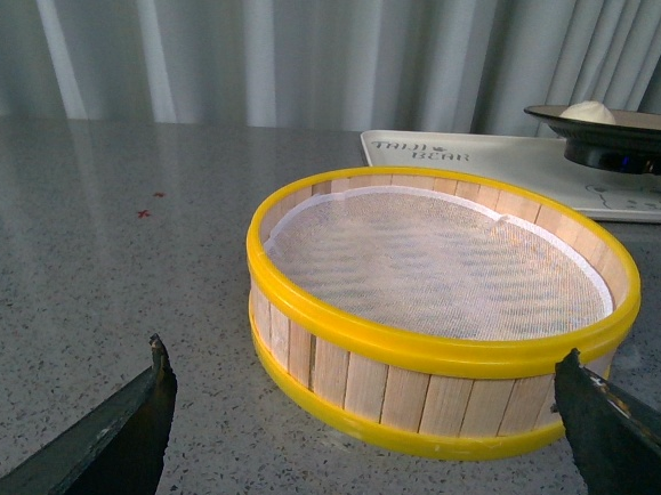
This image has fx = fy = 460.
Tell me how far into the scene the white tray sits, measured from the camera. about 24.8 inches
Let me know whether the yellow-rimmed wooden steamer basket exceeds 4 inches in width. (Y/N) Y
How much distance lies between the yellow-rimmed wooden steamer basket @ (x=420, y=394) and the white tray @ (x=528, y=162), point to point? about 21.5 inches
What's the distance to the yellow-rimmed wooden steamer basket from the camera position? about 7.5 inches
